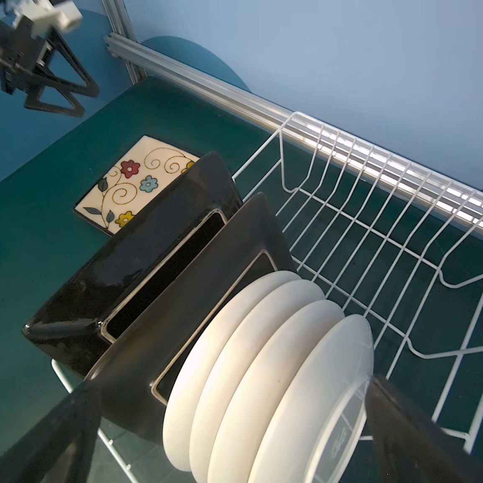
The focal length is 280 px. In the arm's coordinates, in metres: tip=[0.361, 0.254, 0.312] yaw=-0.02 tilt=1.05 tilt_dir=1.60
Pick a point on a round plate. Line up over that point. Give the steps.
Round plate: pixel (195, 371)
Where the gripper would land: (237, 409)
Offset right in the image ≈ -0.030 m
Offset up in the image ≈ 0.023 m
Image right, in the arm's axes = (cos(yaw), sin(yaw)) = (cos(-0.02), sin(-0.02)) = (1.000, -0.020)
Image up, in the arm's axes = (-sin(yaw), cos(yaw)) = (0.020, 1.000)
Move = offset right * image right + offset up * image up = -0.030 * (1.000, -0.020) + 0.023 * (0.020, 1.000) = (-0.030, 0.024) m
New position = tip + move = (0.361, 0.254) + (-0.030, 0.024) = (0.331, 0.278) m
Length of the move = sqrt((-0.030)^2 + 0.024^2) = 0.038 m
Lined up before moving (within 0.02 m)? 0.038 >= 0.02, so no
